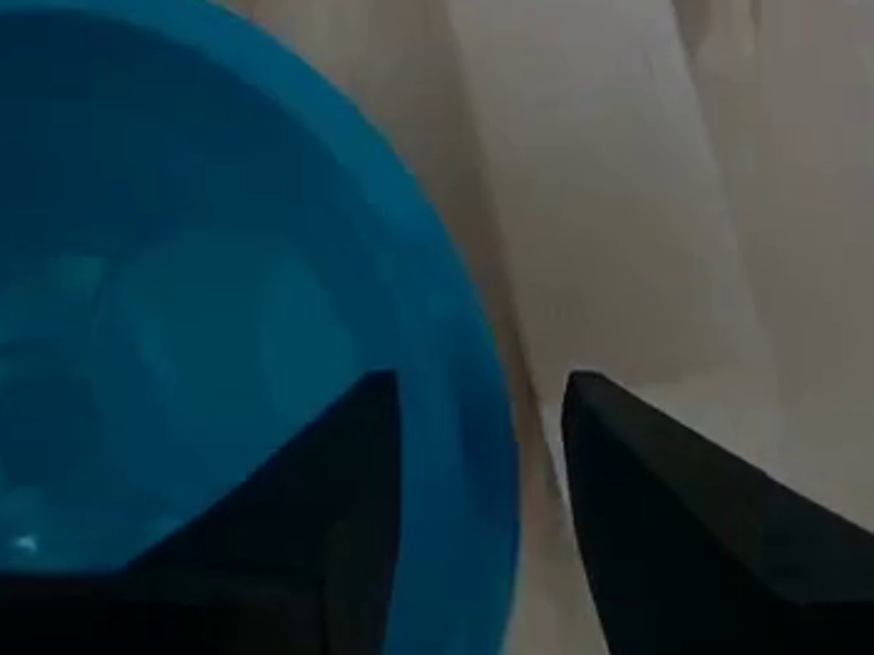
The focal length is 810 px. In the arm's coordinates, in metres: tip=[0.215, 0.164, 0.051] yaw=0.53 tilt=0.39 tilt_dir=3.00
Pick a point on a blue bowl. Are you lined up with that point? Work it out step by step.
Blue bowl: pixel (83, 303)
Spot straight below the gripper: (491, 387)
Error right in the image ≈ -0.098 m
Error up in the image ≈ 0.001 m
Image right, in the arm's axes = (cos(yaw), sin(yaw)) = (cos(0.53), sin(0.53)) = (0.863, 0.506)
Image up, in the arm's axes = (-sin(yaw), cos(yaw)) = (-0.506, 0.863)
Move = error right × image right + error up × image up = -0.098 × (0.863, 0.506) + 0.001 × (-0.506, 0.863) = (-0.085, -0.049) m
Target = tip + move = (0.215, 0.164) + (-0.085, -0.049) = (0.130, 0.115) m
Distance to move = √((-0.085)² + (-0.049)²) = 0.098 m
Lined up (within 0.02 m)? 0.098 ≥ 0.02, so no
